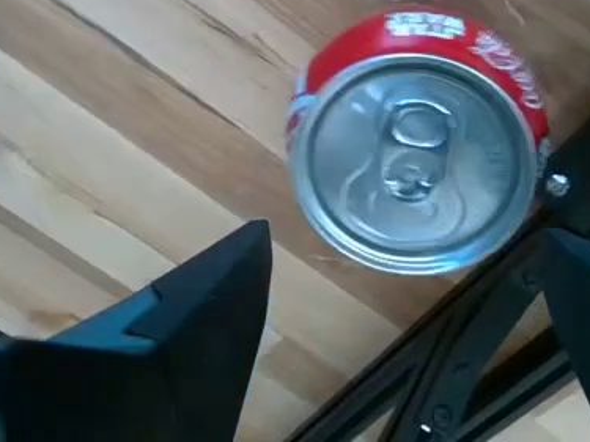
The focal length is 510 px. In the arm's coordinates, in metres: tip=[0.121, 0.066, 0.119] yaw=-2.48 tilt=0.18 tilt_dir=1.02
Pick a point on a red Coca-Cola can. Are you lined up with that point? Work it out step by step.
Red Coca-Cola can: at (417, 183)
Spot straight below the gripper: (421, 224)
Offset right in the image ≈ -0.002 m
Offset up in the image ≈ 0.010 m
Image right, in the arm's axes = (cos(yaw), sin(yaw)) = (cos(-2.48), sin(-2.48)) = (-0.789, -0.614)
Image up, in the arm's axes = (-sin(yaw), cos(yaw)) = (0.614, -0.789)
Move = offset right × image right + offset up × image up = -0.002 × (-0.789, -0.614) + 0.010 × (0.614, -0.789) = (0.008, -0.007) m
Target = tip + move = (0.121, 0.066) + (0.008, -0.007) = (0.129, 0.059) m
Distance to move = √(0.008² + (-0.007)²) = 0.011 m
Lined up (within 0.02 m)? 0.011 < 0.02, so yes
